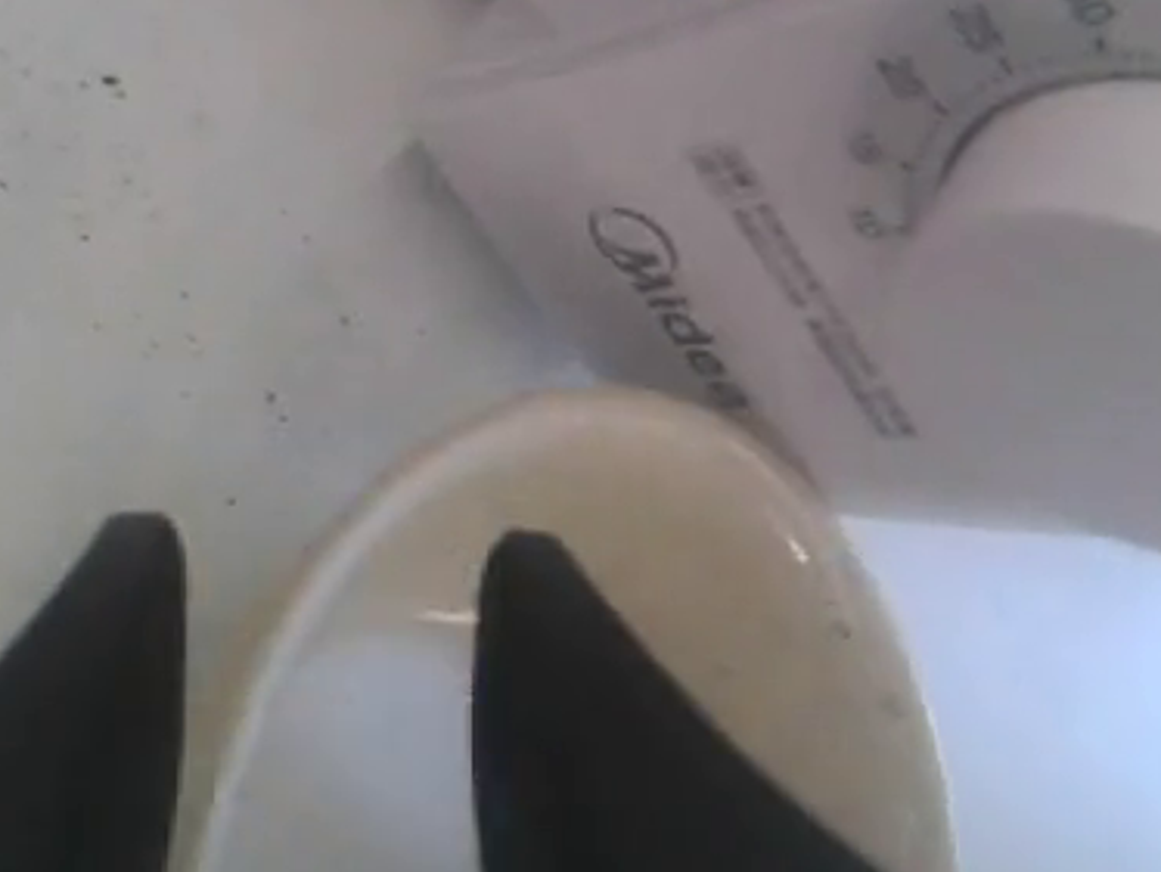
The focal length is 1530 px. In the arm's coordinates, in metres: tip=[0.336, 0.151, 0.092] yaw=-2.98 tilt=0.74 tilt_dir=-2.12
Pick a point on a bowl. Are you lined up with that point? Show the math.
Bowl: at (333, 827)
Where the gripper would land if lowered vertically: (6, 646)
Error right in the picture ≈ 0.044 m
Error up in the picture ≈ -0.023 m
Picture right, in the arm's axes = (cos(yaw), sin(yaw)) = (cos(-2.98), sin(-2.98)) = (-0.987, -0.161)
Picture up, in the arm's axes = (-sin(yaw), cos(yaw)) = (0.161, -0.987)
Move = error right × picture right + error up × picture up = 0.044 × (-0.987, -0.161) + (-0.023) × (0.161, -0.987) = (-0.047, 0.016) m
New position = tip + move = (0.336, 0.151) + (-0.047, 0.016) = (0.289, 0.167) m
Distance to move = √((-0.047)² + 0.016²) = 0.050 m
Lined up (within 0.02 m)? 0.050 ≥ 0.02, so no
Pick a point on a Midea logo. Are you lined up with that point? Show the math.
Midea logo: at (678, 324)
Where the gripper would land if lowered vertically: (6, 646)
Error right in the picture ≈ 0.069 m
Error up in the picture ≈ 0.040 m
Picture right, in the arm's axes = (cos(yaw), sin(yaw)) = (cos(-2.98), sin(-2.98)) = (-0.987, -0.161)
Picture up, in the arm's axes = (-sin(yaw), cos(yaw)) = (0.161, -0.987)
Move = error right × picture right + error up × picture up = 0.069 × (-0.987, -0.161) + 0.040 × (0.161, -0.987) = (-0.062, -0.051) m
New position = tip + move = (0.336, 0.151) + (-0.062, -0.051) = (0.274, 0.100) m
Distance to move = √((-0.062)² + (-0.051)²) = 0.080 m
Lined up (within 0.02 m)? 0.080 ≥ 0.02, so no
